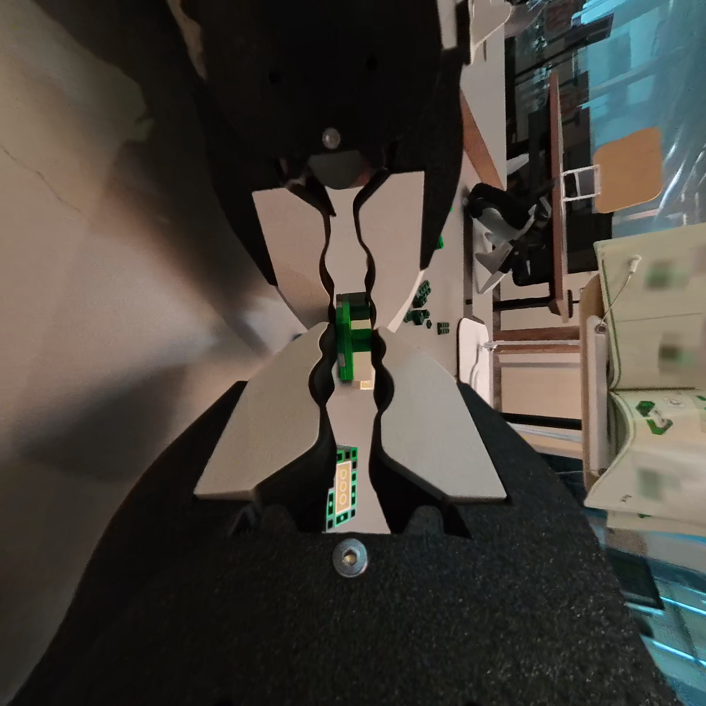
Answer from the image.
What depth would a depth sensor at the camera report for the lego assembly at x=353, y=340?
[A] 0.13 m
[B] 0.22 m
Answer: [A] 0.13 m
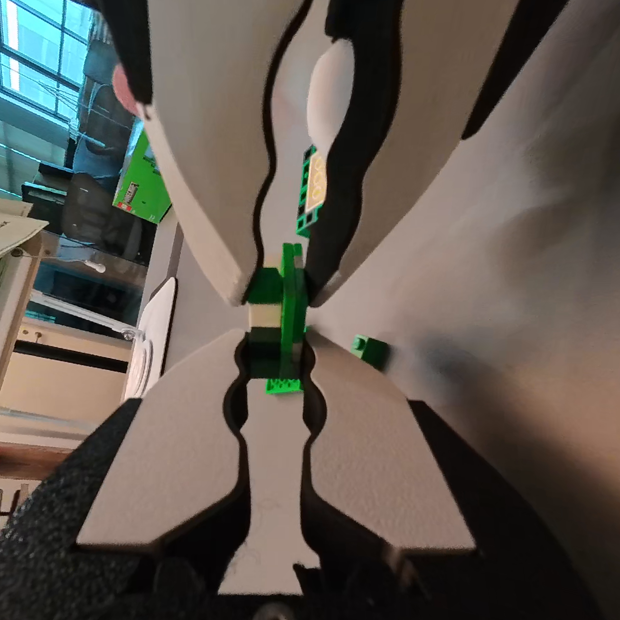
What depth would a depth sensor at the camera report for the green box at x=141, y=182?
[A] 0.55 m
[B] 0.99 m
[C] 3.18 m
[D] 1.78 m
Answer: [A] 0.55 m
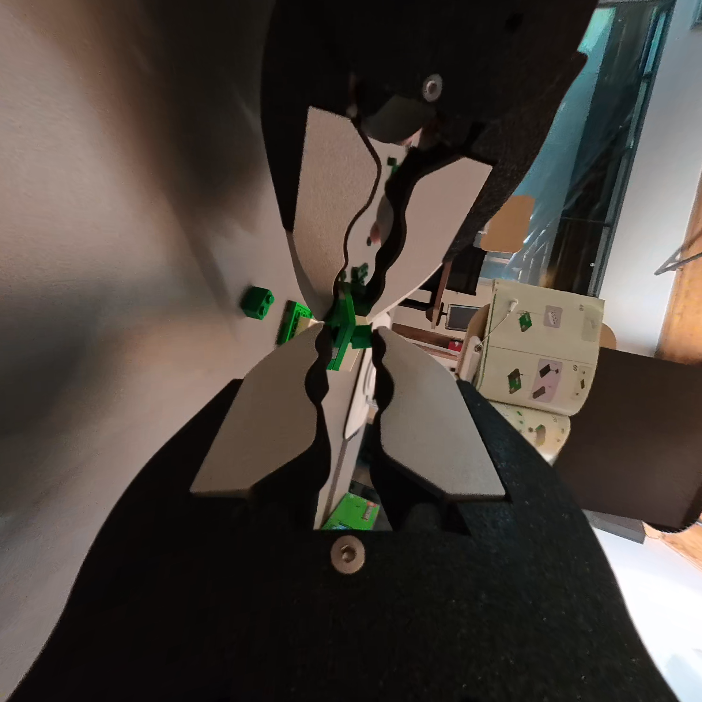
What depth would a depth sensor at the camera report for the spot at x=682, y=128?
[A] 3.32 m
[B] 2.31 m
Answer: [A] 3.32 m
